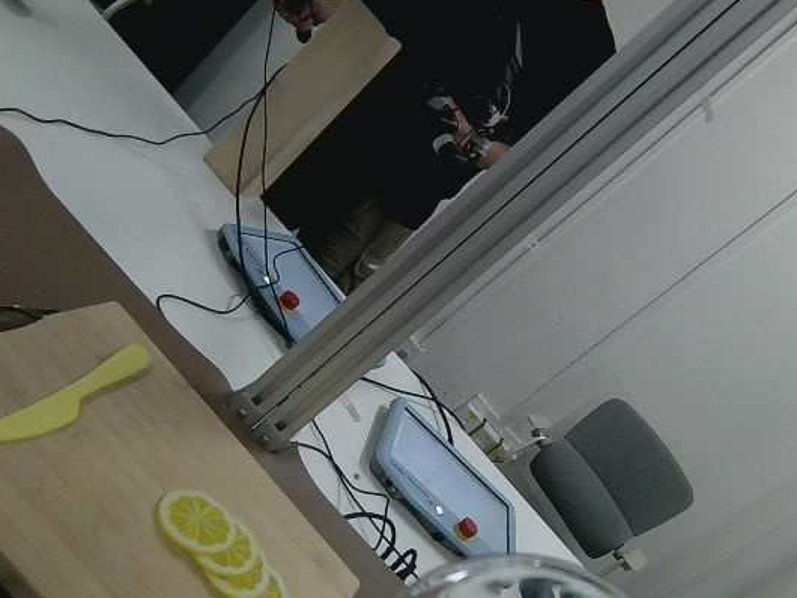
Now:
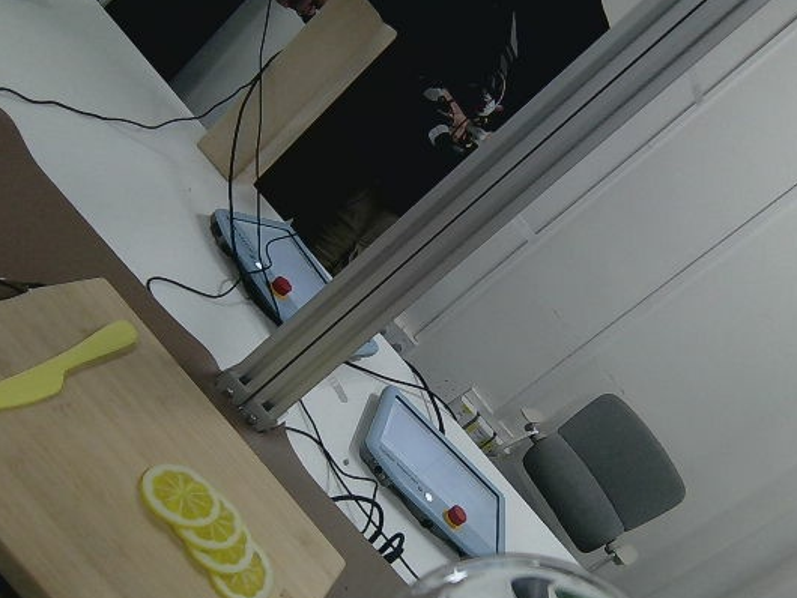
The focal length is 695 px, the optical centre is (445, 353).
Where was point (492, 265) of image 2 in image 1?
[497, 271]
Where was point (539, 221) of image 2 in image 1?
[543, 227]
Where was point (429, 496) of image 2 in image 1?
[439, 509]
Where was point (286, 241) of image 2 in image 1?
[293, 254]
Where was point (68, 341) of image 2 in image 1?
[83, 368]
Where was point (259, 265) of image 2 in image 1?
[267, 279]
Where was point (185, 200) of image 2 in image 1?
[193, 215]
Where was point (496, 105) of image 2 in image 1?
[502, 116]
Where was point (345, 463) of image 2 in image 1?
[356, 478]
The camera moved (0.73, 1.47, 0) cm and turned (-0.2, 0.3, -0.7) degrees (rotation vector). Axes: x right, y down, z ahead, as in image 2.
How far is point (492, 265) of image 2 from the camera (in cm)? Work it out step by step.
Same point in image 1: (497, 271)
Lens distortion: small
Corrected for the turn = (497, 271) rotated by (0.2, -0.3, 0.7) degrees = (494, 269)
Disparity in y = 269 − 265 = 4 px, too small to triangulate
Depth ≈ 252.0 cm
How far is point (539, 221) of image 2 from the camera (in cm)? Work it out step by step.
Same point in image 1: (543, 227)
Lens distortion: small
Corrected for the turn = (543, 227) rotated by (0.2, -0.3, 0.7) degrees = (541, 226)
Disparity in y = 226 − 221 = 5 px, too small to triangulate
Depth ≈ 245.1 cm
